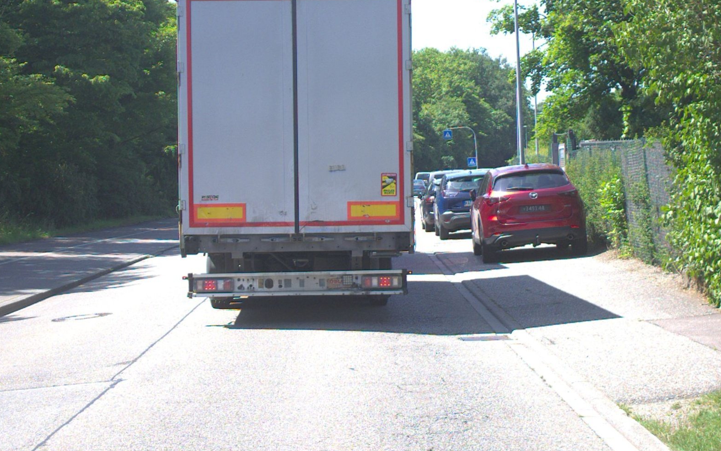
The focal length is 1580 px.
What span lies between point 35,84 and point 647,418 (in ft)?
113

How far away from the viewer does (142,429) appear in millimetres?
9875

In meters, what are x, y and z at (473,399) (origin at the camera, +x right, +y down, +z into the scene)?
(0.81, 1.24, 11.36)

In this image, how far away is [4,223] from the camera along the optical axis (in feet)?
151

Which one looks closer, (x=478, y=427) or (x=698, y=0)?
(x=478, y=427)

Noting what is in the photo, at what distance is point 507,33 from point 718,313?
39.6 meters

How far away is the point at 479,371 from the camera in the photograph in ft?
42.9

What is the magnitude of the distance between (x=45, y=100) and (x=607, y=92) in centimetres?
1917

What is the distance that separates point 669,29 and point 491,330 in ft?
12.6

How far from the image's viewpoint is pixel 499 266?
27.1 metres

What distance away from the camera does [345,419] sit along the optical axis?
10.4m

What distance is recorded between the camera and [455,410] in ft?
35.3

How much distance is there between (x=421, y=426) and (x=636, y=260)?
15214 millimetres

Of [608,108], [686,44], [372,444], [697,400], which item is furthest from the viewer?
[608,108]

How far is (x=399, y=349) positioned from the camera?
15.0 m

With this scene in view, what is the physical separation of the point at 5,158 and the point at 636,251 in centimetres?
3153

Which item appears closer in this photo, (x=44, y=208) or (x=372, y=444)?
(x=372, y=444)

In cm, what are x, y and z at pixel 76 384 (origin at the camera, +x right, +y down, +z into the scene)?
(-225, 125, 1246)

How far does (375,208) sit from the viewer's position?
16591 millimetres

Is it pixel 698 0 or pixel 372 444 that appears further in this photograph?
pixel 698 0

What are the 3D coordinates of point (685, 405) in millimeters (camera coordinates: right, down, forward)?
(2219, 1218, 10794)

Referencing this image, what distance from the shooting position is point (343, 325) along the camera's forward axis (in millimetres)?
17303

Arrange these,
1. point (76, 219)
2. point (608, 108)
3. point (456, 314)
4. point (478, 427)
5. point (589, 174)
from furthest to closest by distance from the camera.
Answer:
1. point (76, 219)
2. point (608, 108)
3. point (589, 174)
4. point (456, 314)
5. point (478, 427)
